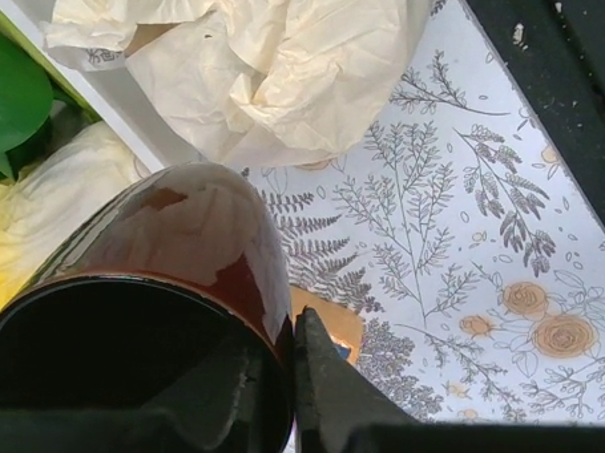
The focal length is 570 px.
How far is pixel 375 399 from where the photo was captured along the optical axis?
85 millimetres

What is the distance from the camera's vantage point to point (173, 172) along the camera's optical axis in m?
0.158

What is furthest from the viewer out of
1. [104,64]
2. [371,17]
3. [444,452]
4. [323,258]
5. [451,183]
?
[323,258]

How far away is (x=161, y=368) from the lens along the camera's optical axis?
156 millimetres

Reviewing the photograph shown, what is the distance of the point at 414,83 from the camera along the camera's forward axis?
1.037ft

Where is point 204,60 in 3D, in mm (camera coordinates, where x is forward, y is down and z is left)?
(214, -62, 37)

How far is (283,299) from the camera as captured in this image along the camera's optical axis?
0.135 m

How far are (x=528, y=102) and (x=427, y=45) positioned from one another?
64 mm

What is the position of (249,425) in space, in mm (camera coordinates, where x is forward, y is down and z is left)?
(73, 26, 7)

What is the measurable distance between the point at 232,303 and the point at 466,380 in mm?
359

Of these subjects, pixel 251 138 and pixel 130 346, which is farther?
pixel 251 138

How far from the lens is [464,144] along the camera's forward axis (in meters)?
0.328

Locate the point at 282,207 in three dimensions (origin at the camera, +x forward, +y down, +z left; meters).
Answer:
(0.381, -0.012, 0.014)

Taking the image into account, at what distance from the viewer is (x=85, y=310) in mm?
150

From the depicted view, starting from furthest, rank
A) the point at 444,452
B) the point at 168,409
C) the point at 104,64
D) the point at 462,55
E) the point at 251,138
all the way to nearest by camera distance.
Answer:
the point at 462,55
the point at 104,64
the point at 251,138
the point at 168,409
the point at 444,452

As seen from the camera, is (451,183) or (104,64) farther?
(451,183)

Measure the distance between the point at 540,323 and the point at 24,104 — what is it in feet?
1.118

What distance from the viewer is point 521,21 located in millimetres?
293

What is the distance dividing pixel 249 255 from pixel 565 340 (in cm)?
32.4

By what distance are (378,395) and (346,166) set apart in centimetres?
27.4

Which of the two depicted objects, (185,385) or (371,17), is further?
(371,17)

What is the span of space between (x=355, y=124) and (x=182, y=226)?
0.101 metres

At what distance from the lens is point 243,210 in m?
0.147
